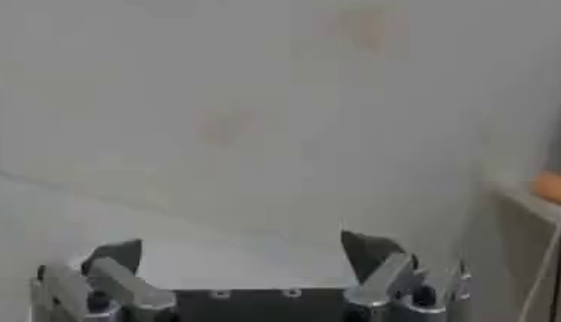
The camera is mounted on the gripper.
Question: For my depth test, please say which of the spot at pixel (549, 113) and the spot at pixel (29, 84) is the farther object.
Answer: the spot at pixel (549, 113)

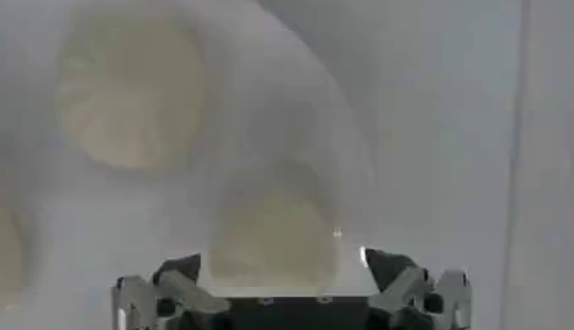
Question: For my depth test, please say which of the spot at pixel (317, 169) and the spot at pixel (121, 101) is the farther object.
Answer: the spot at pixel (317, 169)

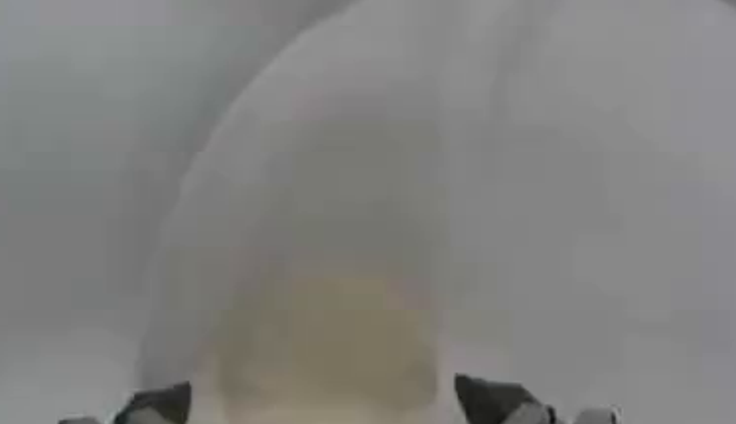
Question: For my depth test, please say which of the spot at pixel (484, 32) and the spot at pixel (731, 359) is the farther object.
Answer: the spot at pixel (731, 359)

